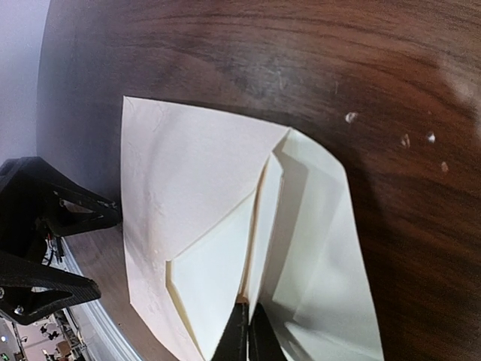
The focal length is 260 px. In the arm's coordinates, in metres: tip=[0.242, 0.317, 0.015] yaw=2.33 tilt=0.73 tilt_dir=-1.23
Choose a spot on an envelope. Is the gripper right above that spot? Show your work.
Envelope: at (237, 207)
Spot straight below the gripper: (252, 312)
Error right in the image ≈ -0.003 m
Error up in the image ≈ 0.044 m
Image right, in the arm's axes = (cos(yaw), sin(yaw)) = (cos(2.33), sin(2.33)) = (-0.688, 0.725)
Image up, in the arm's axes = (-sin(yaw), cos(yaw)) = (-0.725, -0.688)
Move = error right * image right + error up * image up = -0.003 * (-0.688, 0.725) + 0.044 * (-0.725, -0.688) = (-0.030, -0.032) m
New position = tip + move = (0.242, 0.317) + (-0.030, -0.032) = (0.212, 0.285) m
Distance to move = sqrt((-0.030)^2 + (-0.032)^2) = 0.044 m
Lined up (within 0.02 m)? 0.044 >= 0.02, so no
